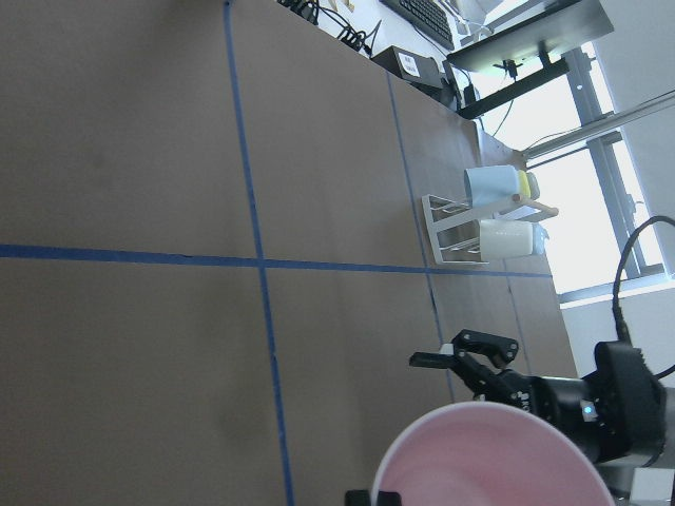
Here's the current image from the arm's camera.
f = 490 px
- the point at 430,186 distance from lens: 96 cm
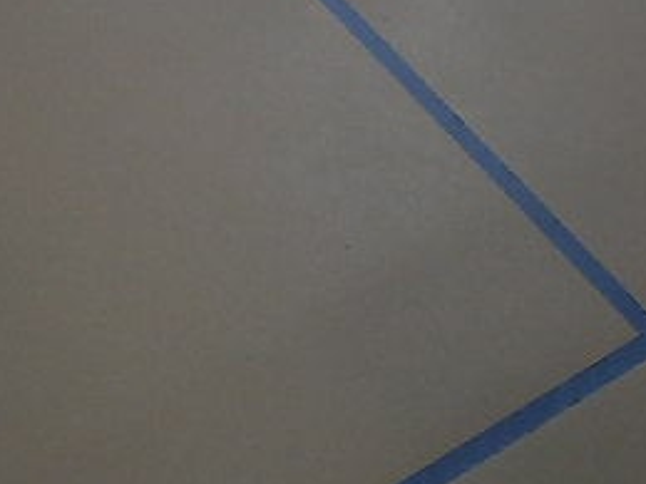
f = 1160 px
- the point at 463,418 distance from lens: 43 cm
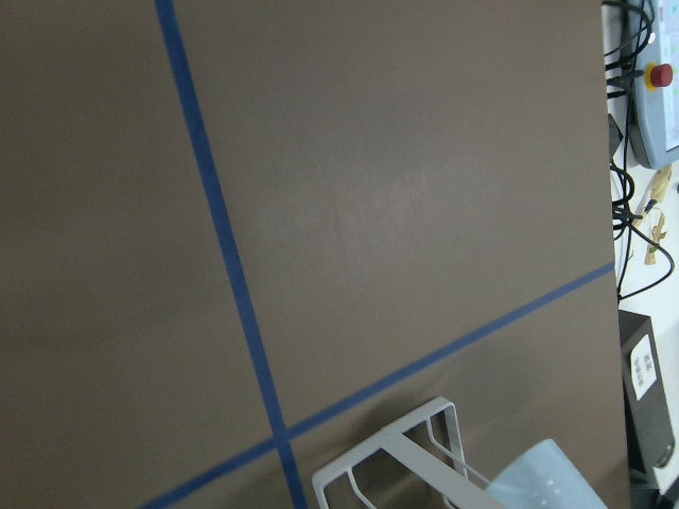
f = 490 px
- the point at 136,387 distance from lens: 29 cm
